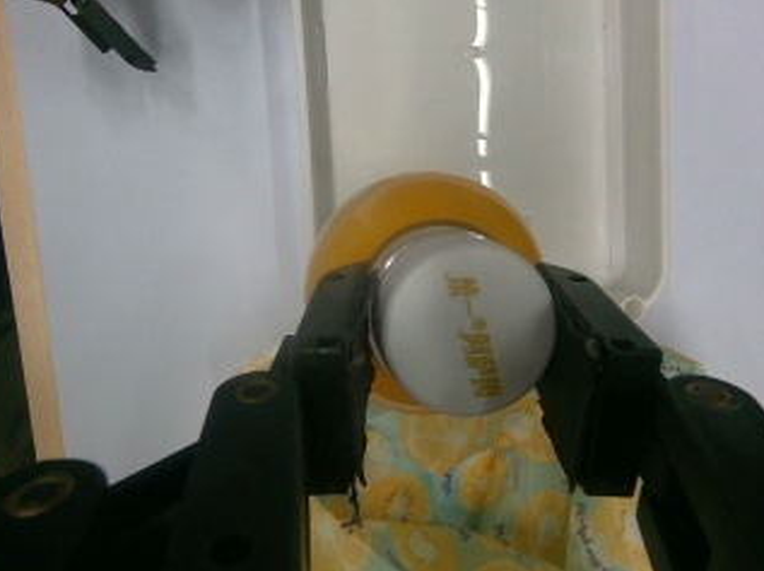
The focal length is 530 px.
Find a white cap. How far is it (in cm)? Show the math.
Pixel: (466, 319)
Endpoints: (374, 320), (553, 320)
Span in pixels = 553 − 374 = 179 px
Actual span ≈ 3.1 cm
Distance from the camera = focal length × actual span ÷ span in pixels = 530 × 3.1 ÷ 179 = 9.2 cm
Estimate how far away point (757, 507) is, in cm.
5.3
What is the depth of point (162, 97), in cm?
28.4
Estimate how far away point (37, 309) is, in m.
0.29
